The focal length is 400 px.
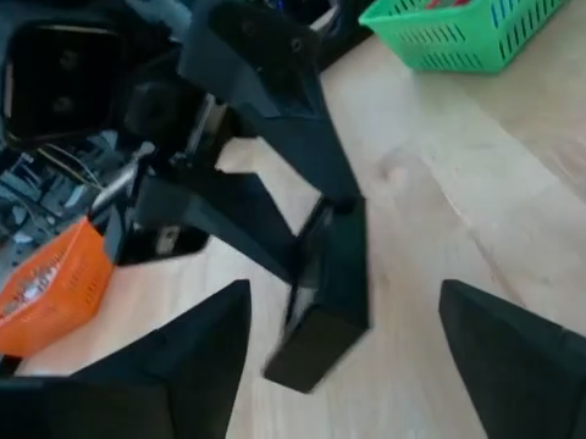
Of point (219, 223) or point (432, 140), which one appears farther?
point (432, 140)

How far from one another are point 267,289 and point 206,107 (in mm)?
133

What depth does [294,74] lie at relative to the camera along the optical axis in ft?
0.489

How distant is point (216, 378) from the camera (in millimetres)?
79

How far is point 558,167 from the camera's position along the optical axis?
18.3 cm

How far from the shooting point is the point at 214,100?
0.169 m

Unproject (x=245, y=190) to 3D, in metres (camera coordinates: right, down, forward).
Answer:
(-0.021, -0.013, 0.182)

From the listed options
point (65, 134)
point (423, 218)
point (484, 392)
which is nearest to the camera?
point (484, 392)

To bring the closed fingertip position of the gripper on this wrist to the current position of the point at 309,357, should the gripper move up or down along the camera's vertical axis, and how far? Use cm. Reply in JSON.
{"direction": "down", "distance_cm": 1.8}

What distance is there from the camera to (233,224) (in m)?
0.155

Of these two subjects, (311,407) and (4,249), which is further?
(4,249)

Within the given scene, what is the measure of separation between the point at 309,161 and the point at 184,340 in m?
0.074

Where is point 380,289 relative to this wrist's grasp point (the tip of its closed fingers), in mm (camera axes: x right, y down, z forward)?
(32, 16, 96)

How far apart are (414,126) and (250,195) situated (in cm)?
15.0

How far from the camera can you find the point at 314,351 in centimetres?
10.7

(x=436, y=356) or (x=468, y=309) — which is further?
(x=436, y=356)

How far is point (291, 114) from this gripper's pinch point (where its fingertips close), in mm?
63

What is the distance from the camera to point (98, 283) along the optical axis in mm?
425

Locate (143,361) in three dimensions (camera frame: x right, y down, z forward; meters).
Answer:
(-0.024, 0.023, 0.063)

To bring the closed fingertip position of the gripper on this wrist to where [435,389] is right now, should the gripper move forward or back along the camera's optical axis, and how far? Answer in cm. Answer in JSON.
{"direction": "forward", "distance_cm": 4.7}

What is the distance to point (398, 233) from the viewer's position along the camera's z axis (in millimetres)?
221

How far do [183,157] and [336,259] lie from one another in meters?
0.100

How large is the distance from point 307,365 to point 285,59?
107 mm

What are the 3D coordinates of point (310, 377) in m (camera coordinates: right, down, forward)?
(0.005, 0.045, 0.112)

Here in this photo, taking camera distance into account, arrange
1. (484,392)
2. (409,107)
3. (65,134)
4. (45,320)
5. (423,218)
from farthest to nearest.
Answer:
(45,320), (409,107), (423,218), (65,134), (484,392)

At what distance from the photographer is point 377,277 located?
0.211m

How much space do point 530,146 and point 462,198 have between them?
0.043 m
